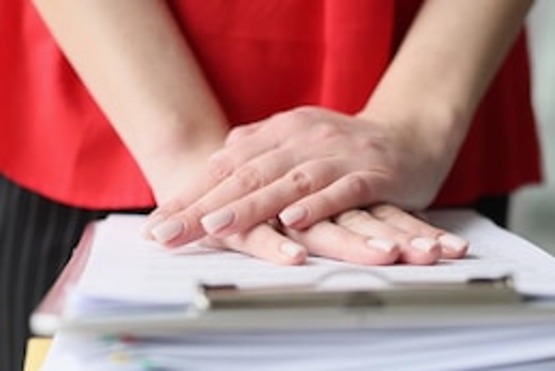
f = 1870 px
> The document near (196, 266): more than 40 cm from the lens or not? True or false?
true
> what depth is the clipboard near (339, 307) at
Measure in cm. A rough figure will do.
around 65 cm
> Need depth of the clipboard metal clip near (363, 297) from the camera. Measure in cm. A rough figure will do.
around 66 cm
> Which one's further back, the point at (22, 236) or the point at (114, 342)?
the point at (22, 236)
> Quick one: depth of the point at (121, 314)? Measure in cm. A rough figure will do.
around 64 cm
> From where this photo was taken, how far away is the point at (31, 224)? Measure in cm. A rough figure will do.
around 103 cm
